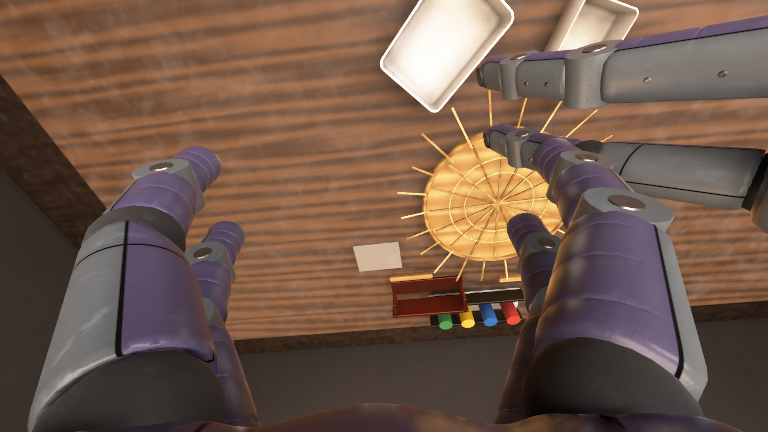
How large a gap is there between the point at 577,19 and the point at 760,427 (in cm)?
241.8

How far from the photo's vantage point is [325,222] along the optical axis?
68.8 cm

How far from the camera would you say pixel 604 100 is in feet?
0.376

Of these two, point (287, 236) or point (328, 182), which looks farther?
point (287, 236)

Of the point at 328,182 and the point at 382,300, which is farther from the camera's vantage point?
the point at 382,300

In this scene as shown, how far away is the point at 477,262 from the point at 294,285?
525mm

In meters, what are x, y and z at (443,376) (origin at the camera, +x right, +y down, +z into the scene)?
(0.412, 1.112, 1.911)

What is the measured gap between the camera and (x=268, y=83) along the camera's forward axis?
522mm

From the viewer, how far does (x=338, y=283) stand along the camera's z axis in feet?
2.626

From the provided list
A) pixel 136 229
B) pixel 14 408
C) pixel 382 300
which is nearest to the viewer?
pixel 136 229

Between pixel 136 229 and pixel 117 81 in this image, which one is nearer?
pixel 136 229

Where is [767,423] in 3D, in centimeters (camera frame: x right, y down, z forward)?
(203.5, 110.1, 146.3)

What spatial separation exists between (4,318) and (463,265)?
7.453 ft

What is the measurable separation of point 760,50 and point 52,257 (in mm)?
2570

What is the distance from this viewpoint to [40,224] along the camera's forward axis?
157.5cm

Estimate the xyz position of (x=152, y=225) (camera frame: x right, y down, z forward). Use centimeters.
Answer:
(-6.5, 0.3, 7.8)

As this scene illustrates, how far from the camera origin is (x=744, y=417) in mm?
1497

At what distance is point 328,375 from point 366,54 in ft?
7.106

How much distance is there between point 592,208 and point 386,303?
811mm

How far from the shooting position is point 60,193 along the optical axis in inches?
59.86

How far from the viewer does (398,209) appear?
663mm

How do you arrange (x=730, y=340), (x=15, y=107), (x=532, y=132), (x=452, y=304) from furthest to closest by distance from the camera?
(x=730, y=340), (x=15, y=107), (x=452, y=304), (x=532, y=132)

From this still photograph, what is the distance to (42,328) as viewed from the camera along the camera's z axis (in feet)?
5.031
